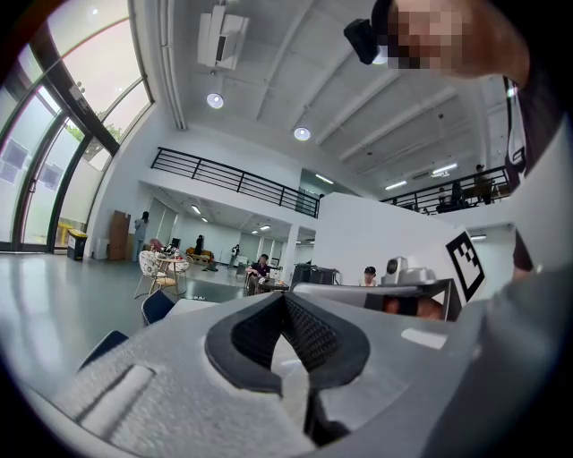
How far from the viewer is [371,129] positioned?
340.8 cm

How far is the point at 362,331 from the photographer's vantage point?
0.162 feet

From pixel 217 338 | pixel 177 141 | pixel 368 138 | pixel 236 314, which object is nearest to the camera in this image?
pixel 217 338

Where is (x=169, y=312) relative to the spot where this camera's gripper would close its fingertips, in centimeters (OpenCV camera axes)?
(-64.8, 43.0, 43.3)

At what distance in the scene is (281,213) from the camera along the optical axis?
4.389m

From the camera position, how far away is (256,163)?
4.214m

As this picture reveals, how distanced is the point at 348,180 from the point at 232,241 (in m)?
6.213

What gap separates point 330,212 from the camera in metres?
4.211

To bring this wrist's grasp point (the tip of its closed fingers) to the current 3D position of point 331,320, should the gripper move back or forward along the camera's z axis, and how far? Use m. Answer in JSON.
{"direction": "back", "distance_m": 0.048}

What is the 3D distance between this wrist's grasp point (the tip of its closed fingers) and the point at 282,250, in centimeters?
651.8

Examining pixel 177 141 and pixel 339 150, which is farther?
pixel 339 150

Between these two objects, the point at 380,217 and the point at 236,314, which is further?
the point at 380,217

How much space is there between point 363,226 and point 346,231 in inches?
20.22

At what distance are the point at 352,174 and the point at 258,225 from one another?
190.58 inches

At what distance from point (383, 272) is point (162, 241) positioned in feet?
24.253

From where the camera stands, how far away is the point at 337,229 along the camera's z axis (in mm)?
3750

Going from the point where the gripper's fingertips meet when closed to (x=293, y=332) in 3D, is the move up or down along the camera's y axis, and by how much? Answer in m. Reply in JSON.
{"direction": "down", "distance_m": 0.027}

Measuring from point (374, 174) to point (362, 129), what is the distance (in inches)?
102.24

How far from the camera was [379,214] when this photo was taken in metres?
2.717

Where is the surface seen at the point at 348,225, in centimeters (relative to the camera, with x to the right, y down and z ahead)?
(173.4, -2.2, 341.2)

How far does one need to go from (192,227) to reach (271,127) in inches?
220.97

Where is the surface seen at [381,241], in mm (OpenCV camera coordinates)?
(2086, 308, 2506)

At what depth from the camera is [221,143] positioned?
380.4cm

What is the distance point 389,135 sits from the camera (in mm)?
3303

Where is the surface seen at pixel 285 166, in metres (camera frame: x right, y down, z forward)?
(0.043, -2.162, 4.622)

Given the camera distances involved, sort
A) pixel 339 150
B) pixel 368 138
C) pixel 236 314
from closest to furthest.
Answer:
pixel 236 314
pixel 368 138
pixel 339 150

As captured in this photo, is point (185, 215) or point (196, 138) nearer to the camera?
point (196, 138)
